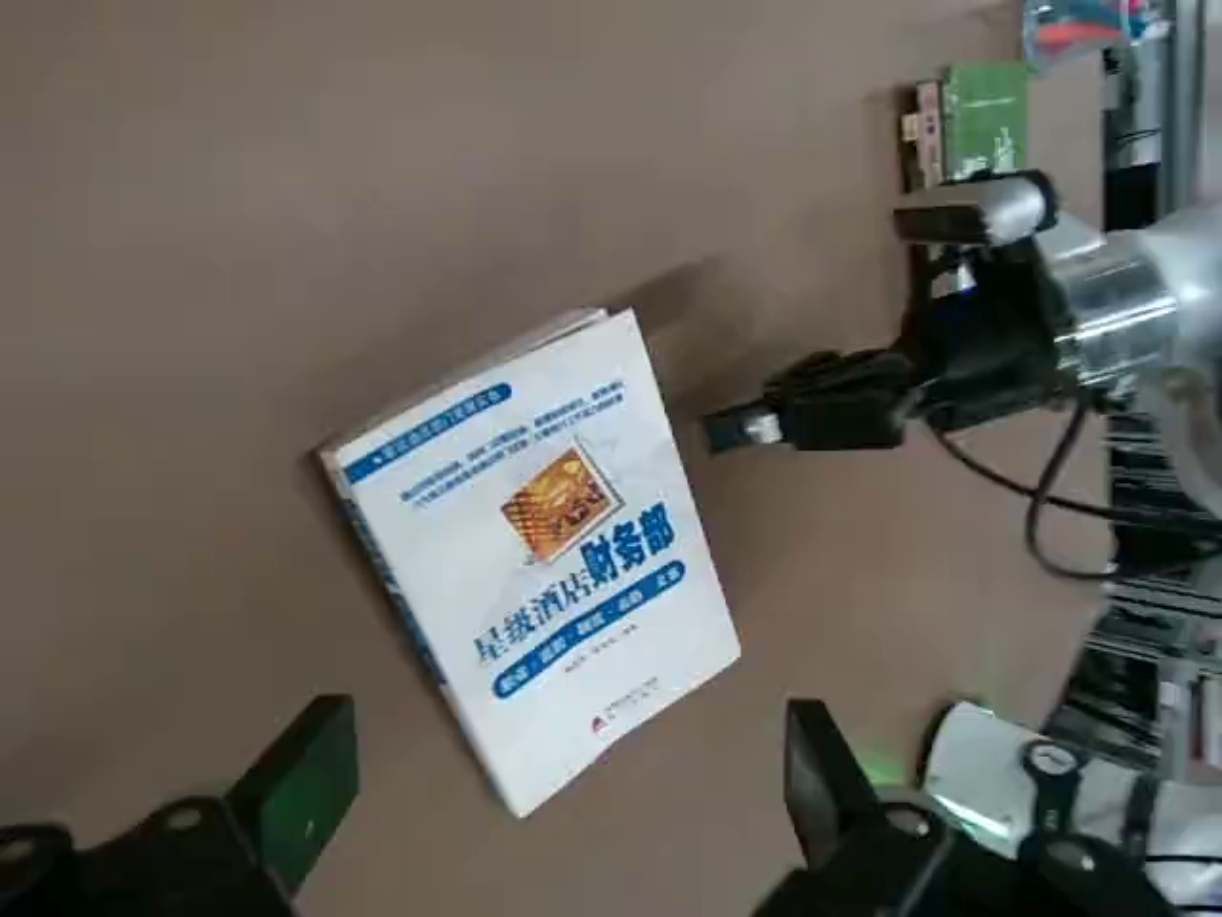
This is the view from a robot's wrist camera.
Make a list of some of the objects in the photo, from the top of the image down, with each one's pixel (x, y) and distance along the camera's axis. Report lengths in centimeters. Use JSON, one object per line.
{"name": "green book", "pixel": [984, 104], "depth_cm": 69.0}
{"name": "white book", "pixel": [531, 520], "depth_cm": 38.8}

